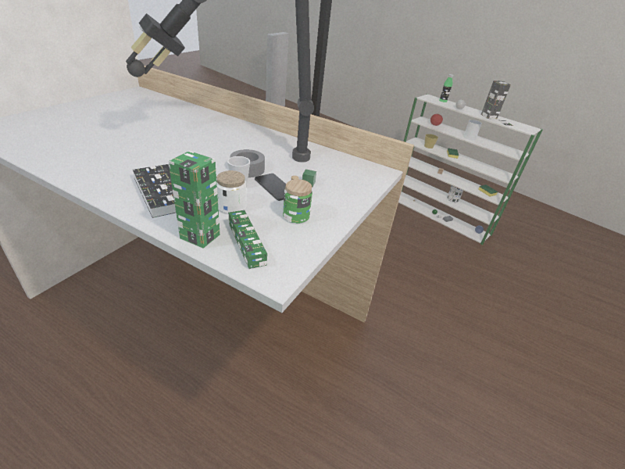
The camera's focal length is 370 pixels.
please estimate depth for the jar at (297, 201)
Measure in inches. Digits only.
38.9
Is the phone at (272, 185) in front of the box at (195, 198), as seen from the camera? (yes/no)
No.
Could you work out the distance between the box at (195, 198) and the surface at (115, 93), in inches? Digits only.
50.5
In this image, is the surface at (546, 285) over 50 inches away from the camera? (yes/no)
Yes.
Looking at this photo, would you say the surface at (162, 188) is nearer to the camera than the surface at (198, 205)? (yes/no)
No.
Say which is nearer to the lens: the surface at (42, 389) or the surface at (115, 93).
surface at (42, 389)
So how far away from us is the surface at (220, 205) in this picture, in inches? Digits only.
40.6
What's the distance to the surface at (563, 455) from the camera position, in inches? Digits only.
56.4
